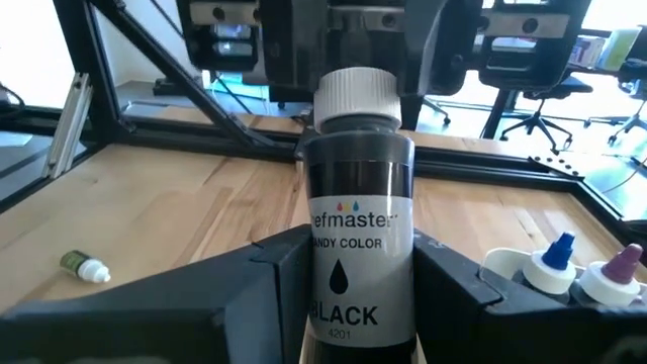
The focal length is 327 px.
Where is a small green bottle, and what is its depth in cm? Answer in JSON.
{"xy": [83, 265], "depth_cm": 28.6}
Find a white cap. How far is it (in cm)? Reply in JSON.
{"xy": [354, 96], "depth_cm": 9.1}
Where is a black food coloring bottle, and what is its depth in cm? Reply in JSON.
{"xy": [359, 222], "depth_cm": 8.5}
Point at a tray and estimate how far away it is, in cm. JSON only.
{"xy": [505, 263], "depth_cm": 25.2}
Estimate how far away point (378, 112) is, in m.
0.091
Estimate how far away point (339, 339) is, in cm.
8.2
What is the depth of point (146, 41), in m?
0.435
